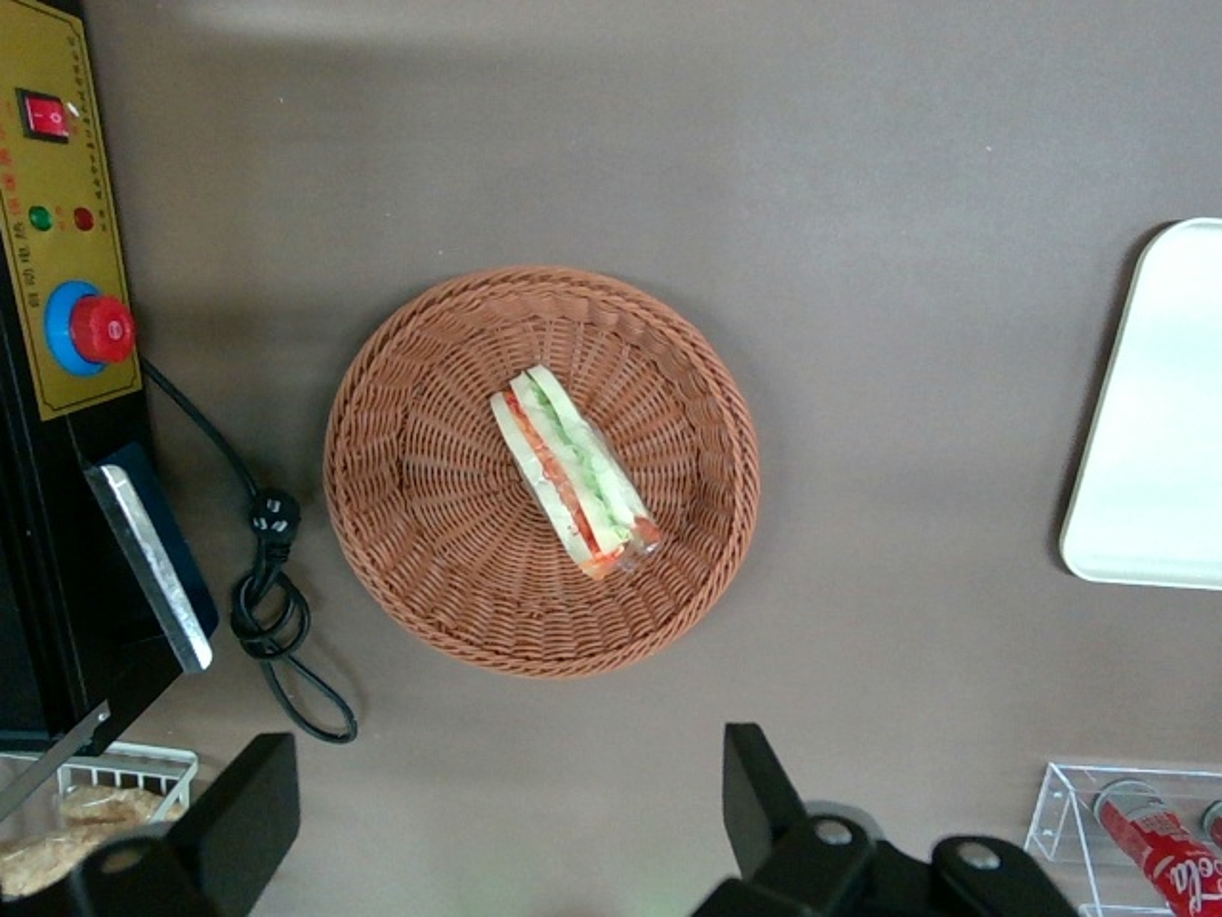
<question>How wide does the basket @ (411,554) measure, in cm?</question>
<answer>29.3</answer>
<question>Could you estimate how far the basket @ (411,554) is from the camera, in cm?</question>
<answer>54.7</answer>
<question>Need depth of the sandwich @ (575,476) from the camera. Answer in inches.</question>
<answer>17.8</answer>
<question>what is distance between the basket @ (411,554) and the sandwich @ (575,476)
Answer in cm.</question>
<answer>16.9</answer>
